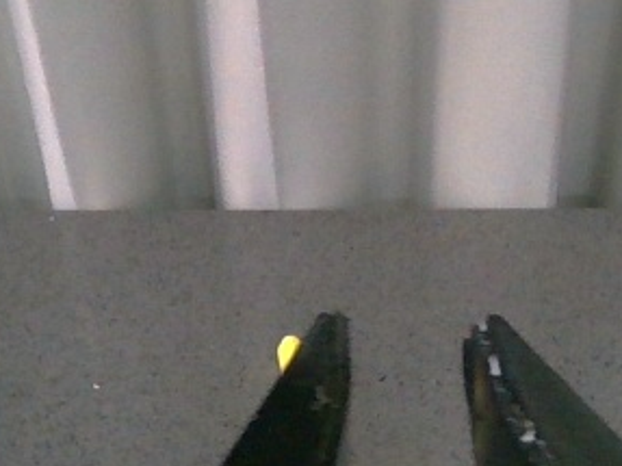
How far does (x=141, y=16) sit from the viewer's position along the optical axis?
1.982 ft

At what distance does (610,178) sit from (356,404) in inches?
12.26

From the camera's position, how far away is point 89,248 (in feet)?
2.031

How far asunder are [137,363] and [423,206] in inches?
10.54

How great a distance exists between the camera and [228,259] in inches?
23.82

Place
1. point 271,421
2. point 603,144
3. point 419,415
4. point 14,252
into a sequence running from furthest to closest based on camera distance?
point 603,144
point 14,252
point 419,415
point 271,421

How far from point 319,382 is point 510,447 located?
0.019 m

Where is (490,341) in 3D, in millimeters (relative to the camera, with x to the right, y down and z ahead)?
(19, 11, 92)

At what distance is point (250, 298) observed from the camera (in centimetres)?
56.7

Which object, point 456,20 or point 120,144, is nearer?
point 456,20

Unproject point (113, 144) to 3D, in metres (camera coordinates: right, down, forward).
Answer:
(-0.147, -0.067, 0.644)

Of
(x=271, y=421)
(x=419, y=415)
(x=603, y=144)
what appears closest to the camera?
(x=271, y=421)

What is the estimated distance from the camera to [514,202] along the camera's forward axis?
0.652 metres

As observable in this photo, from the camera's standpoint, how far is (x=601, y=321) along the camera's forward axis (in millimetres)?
538

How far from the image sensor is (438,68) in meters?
0.602

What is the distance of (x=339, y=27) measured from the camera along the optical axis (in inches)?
23.22

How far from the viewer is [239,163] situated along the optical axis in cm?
63.9

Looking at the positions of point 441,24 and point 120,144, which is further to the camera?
point 120,144

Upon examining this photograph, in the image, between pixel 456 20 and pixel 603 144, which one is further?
pixel 603 144

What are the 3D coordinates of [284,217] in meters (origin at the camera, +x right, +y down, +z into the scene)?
(-0.019, -0.012, 0.644)

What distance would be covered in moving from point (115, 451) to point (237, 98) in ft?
0.841

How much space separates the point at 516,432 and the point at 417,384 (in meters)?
0.427

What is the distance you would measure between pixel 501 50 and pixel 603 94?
109mm
